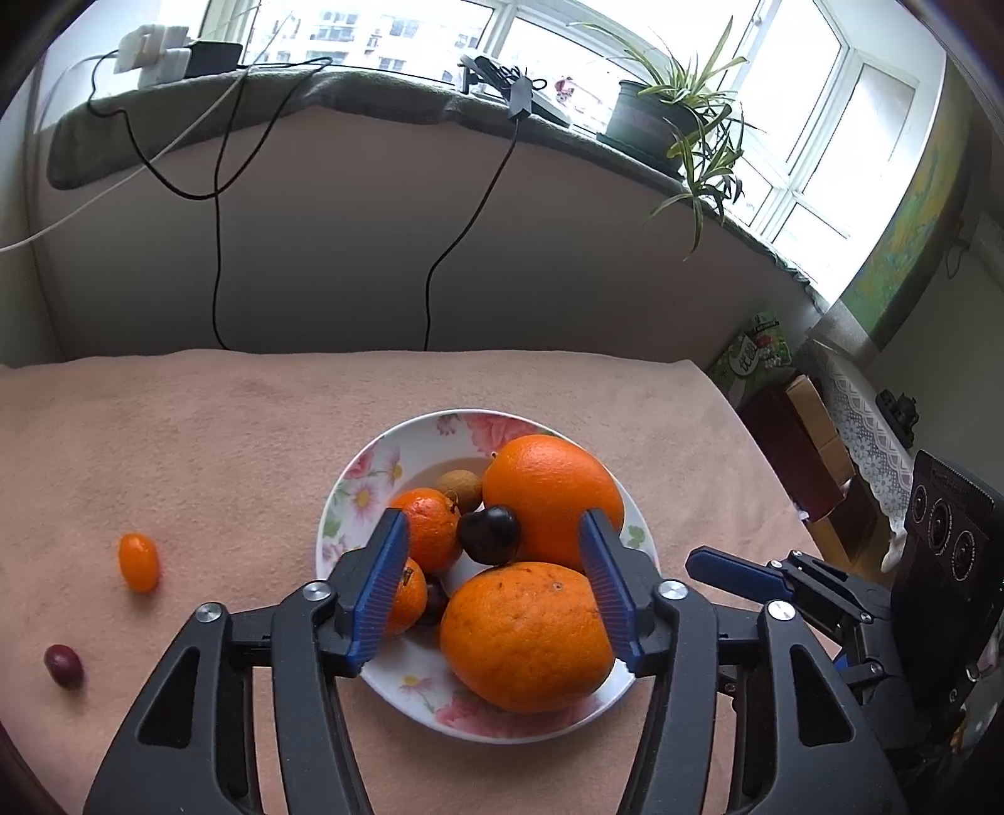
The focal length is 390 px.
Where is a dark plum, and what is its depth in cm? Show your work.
Position in the image: (488, 533)
Endpoints: (457, 536), (519, 536)
Apparent size = 519 - 457 = 62 px
Physical size ~ 2.7 cm
Depth = focal length * physical size / apparent size = 390 * 2.7 / 62 = 17.0 cm
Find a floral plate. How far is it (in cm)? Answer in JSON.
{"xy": [352, 496], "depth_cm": 17.1}
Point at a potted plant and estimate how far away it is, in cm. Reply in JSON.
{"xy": [653, 120], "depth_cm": 36.4}
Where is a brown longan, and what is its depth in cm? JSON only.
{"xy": [462, 489], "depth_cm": 19.3}
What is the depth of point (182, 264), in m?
0.260
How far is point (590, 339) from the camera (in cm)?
56.9
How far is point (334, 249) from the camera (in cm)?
32.5
